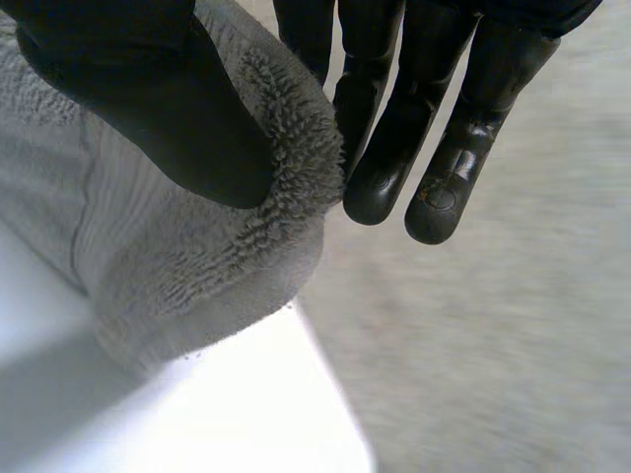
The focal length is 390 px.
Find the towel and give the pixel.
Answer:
(198, 256)

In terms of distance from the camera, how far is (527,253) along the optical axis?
580 mm

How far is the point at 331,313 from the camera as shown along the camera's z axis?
70.8cm

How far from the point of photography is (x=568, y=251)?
1.836 ft

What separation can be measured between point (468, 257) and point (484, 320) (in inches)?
4.04

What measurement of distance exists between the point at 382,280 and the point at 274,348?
0.22 meters

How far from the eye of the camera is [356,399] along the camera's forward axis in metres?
0.70

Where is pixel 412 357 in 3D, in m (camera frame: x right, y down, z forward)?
(0.171, 0.211, 0.659)

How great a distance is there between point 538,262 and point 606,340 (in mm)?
140

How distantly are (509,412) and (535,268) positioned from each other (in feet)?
0.77

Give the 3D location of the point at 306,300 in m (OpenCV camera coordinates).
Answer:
(-0.011, 0.124, 0.725)

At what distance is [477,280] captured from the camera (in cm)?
61.0

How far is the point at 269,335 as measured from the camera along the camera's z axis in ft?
1.92

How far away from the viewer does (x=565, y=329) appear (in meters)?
0.57

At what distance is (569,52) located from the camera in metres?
0.54
